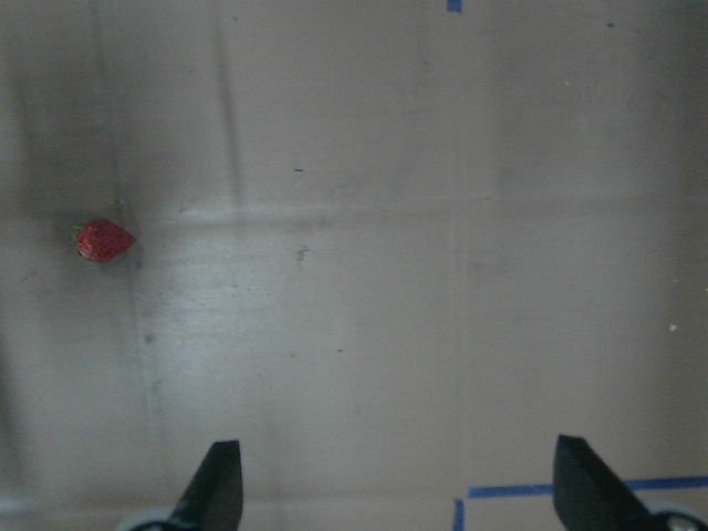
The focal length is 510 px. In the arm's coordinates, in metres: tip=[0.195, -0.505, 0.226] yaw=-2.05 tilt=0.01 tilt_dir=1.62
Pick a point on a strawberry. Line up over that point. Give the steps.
Strawberry: at (102, 240)
Going straight down, the gripper lands at: (378, 308)
Offset right in the image ≈ -0.197 m
Offset up in the image ≈ 0.058 m
Image right, in the arm's axes = (cos(yaw), sin(yaw)) = (cos(-2.05), sin(-2.05)) = (-0.461, -0.887)
Image up, in the arm's axes = (-sin(yaw), cos(yaw)) = (0.887, -0.461)
Move = offset right × image right + offset up × image up = -0.197 × (-0.461, -0.887) + 0.058 × (0.887, -0.461) = (0.142, 0.148) m
New position = tip + move = (0.195, -0.505) + (0.142, 0.148) = (0.337, -0.357) m
Length of the move = √(0.142² + 0.148²) = 0.205 m
Lined up to begin with (within 0.02 m)? 0.205 ≥ 0.02, so no
